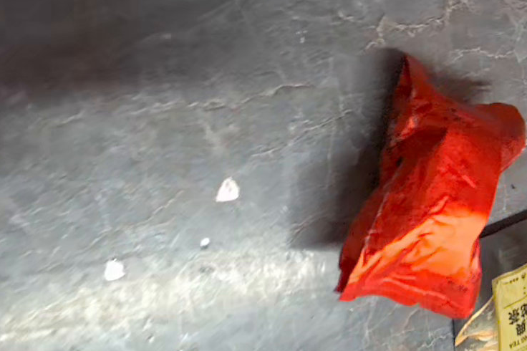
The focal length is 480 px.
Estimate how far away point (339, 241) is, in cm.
19.9
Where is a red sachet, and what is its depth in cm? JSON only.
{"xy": [408, 258], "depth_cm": 17.1}
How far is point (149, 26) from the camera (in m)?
0.159
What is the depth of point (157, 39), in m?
0.160
